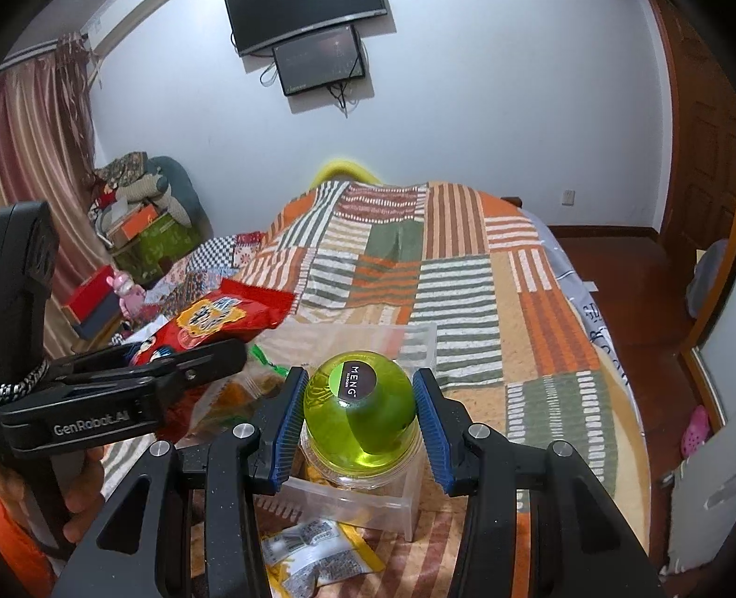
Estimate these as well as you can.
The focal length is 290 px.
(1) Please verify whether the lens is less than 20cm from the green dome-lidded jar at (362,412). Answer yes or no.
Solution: yes
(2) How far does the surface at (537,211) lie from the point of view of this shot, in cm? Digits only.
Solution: 137.8
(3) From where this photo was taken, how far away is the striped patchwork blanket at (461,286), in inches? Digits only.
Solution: 16.8
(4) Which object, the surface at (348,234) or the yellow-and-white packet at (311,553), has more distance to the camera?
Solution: surface at (348,234)
